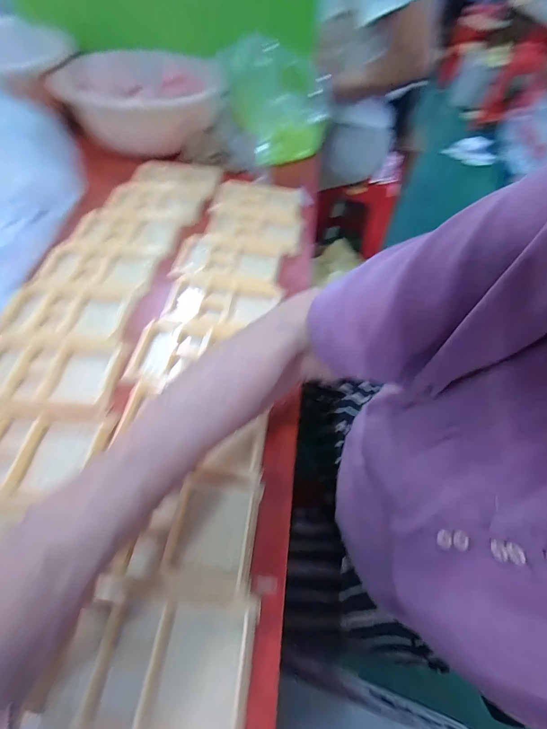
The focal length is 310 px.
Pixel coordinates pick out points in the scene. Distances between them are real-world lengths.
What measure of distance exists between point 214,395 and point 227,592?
0.479 ft

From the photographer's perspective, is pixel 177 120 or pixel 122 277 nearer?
pixel 122 277

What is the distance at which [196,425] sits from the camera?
0.202 m

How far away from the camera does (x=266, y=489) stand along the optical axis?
268 mm

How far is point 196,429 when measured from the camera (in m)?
0.202

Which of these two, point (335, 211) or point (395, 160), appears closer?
point (395, 160)

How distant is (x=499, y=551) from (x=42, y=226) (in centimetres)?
60.5

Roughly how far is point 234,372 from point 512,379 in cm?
16.5

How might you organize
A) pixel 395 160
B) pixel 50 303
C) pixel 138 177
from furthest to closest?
pixel 395 160, pixel 138 177, pixel 50 303

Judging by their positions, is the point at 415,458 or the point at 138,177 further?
the point at 138,177

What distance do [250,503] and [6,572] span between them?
155 millimetres

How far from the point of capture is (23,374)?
0.312 meters

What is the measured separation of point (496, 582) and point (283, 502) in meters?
0.156

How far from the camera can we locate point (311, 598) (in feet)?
1.206

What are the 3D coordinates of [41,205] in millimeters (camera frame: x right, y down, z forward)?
(-315, -216, 424)

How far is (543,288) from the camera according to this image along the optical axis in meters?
0.139

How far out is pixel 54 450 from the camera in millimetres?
275

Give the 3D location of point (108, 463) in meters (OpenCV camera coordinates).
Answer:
(-0.095, 0.057, 0.180)

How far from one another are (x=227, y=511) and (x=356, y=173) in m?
1.207

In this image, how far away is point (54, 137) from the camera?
0.439 metres

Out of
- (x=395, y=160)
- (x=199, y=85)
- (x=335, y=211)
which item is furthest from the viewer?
(x=335, y=211)

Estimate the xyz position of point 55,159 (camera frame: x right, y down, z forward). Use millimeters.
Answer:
(-306, -289, 440)

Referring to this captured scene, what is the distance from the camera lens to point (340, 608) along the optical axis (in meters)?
0.365
